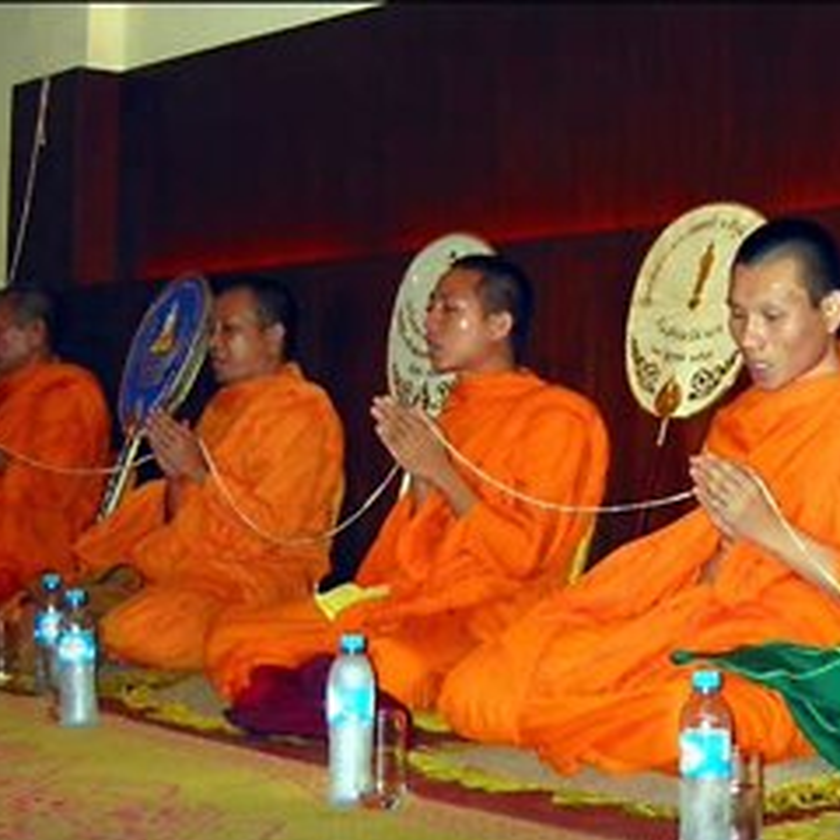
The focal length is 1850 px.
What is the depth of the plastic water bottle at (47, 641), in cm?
507.0
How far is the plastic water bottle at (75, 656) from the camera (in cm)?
460.9
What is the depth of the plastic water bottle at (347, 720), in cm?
361.9
